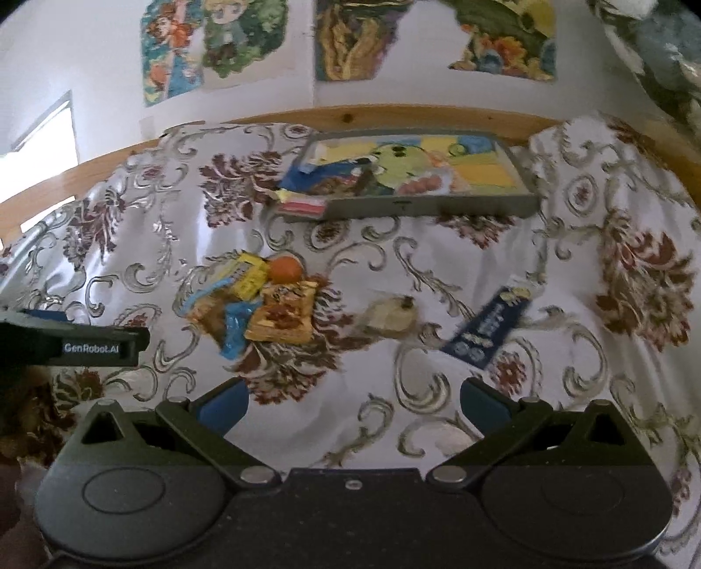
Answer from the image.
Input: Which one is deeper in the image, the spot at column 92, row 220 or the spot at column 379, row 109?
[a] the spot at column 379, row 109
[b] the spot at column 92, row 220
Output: [a] the spot at column 379, row 109
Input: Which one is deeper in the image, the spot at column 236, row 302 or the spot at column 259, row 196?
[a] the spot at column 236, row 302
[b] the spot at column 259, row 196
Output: [b] the spot at column 259, row 196
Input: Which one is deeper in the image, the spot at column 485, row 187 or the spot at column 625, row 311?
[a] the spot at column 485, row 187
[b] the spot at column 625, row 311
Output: [a] the spot at column 485, row 187
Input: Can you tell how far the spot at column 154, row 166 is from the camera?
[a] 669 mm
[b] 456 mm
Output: [b] 456 mm
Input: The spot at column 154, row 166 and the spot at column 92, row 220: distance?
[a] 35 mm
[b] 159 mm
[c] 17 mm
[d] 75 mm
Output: [b] 159 mm
